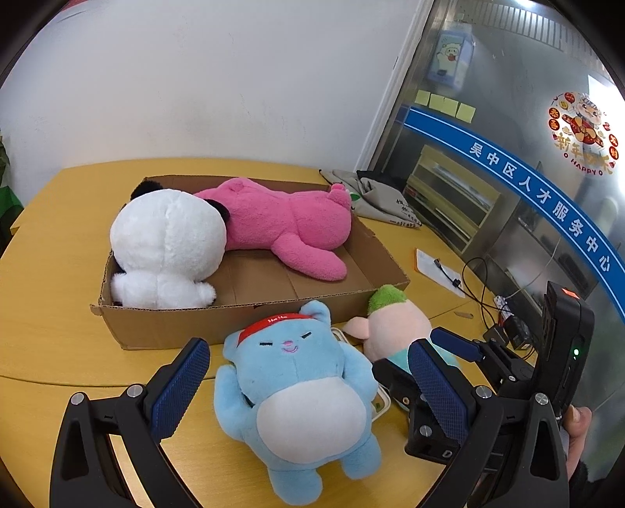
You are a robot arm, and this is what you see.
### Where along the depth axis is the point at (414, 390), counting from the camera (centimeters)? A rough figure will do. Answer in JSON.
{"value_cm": 13}

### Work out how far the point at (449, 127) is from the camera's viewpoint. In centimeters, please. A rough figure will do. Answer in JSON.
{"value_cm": 72}

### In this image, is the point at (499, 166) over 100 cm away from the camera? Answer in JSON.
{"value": false}

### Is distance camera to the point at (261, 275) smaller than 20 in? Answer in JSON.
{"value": true}

